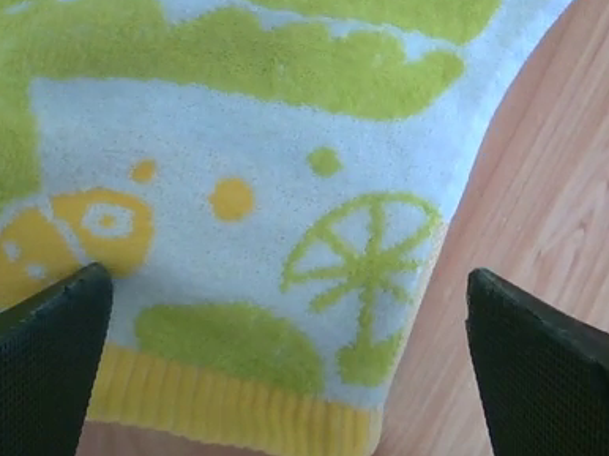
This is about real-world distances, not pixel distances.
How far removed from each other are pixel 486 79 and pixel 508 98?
0.015m

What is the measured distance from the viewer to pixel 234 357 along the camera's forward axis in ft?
0.536

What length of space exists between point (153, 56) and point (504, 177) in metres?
0.106

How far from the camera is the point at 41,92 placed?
0.140 metres

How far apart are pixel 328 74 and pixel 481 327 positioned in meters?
0.072

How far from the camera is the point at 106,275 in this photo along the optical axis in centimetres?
14.6

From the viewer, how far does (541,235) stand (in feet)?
0.622

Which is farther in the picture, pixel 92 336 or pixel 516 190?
pixel 516 190

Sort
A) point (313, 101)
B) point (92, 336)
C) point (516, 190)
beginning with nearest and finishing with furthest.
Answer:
point (92, 336), point (313, 101), point (516, 190)

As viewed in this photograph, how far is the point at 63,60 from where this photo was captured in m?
0.139

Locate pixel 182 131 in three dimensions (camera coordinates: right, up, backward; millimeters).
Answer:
(-30, 24, -151)

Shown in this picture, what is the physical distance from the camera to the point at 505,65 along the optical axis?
17.0cm

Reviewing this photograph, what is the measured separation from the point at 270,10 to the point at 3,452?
110 mm

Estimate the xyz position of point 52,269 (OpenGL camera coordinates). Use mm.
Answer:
(-61, -10, -148)

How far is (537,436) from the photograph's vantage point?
10.9 centimetres

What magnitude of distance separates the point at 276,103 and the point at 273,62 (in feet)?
0.033

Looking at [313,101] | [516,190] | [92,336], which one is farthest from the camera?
[516,190]

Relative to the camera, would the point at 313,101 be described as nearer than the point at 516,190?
Yes

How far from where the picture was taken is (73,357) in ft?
0.409

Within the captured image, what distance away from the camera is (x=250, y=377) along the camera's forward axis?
0.541 feet

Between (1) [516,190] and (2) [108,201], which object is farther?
(1) [516,190]

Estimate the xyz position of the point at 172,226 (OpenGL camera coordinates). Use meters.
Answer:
(-0.033, 0.000, -0.154)
